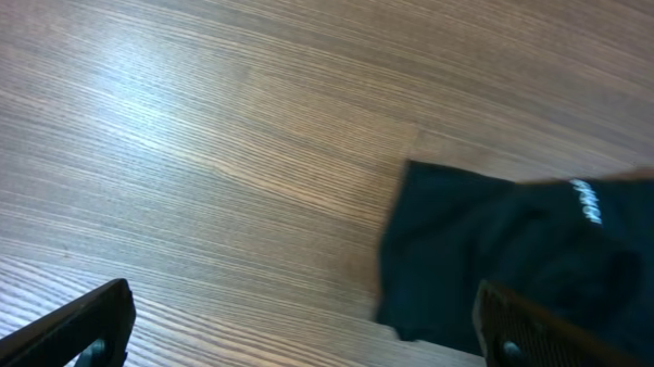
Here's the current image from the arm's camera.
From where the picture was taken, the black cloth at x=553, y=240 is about 326 mm away.
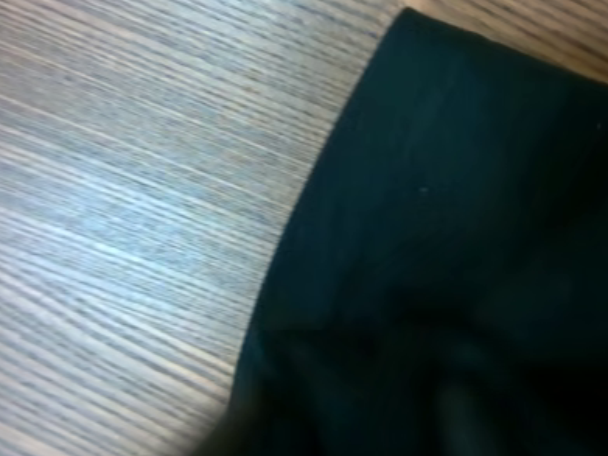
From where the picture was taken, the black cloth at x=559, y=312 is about 143 mm away.
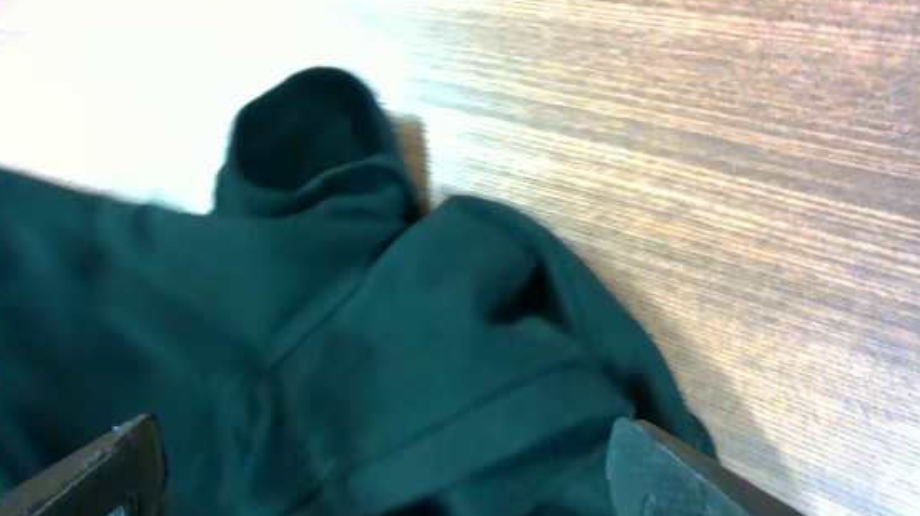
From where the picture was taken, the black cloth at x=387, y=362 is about 196 mm away.
